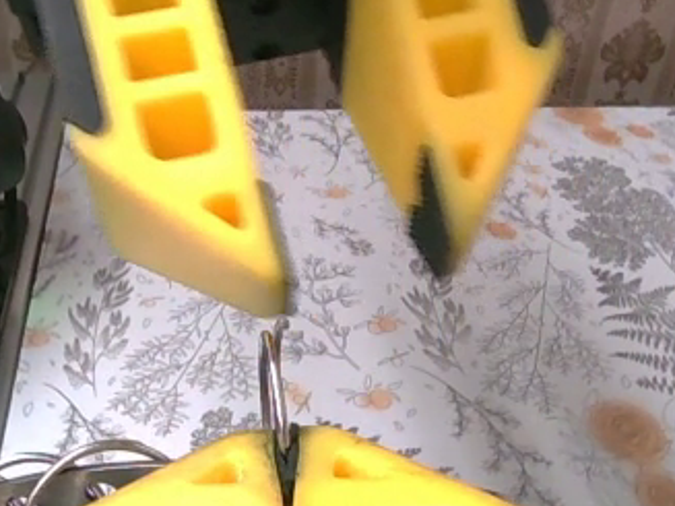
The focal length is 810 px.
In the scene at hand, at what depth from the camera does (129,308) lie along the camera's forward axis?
481mm

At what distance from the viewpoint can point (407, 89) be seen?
5.00 inches

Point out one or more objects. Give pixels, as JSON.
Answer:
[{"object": "keyring", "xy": [273, 389]}]

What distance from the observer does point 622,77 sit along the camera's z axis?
0.831 meters

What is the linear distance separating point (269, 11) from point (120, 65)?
0.211ft

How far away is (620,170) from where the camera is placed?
0.660m

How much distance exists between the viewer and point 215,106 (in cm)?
11.8

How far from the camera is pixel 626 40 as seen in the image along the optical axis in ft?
2.642

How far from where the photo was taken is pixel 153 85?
0.386 ft

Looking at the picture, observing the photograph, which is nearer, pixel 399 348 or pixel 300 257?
pixel 399 348

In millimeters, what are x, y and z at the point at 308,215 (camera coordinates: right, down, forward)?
(-21, -27, 571)

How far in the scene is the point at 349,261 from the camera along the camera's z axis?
1.763 feet

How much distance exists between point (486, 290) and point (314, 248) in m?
0.114

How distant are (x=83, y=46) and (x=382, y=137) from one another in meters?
0.058

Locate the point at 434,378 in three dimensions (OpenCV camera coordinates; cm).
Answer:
(5.3, 6.8, 46.1)

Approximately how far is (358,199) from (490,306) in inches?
5.22

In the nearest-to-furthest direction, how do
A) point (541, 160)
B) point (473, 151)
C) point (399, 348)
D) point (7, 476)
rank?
point (473, 151) → point (7, 476) → point (399, 348) → point (541, 160)

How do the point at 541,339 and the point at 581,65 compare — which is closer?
the point at 541,339
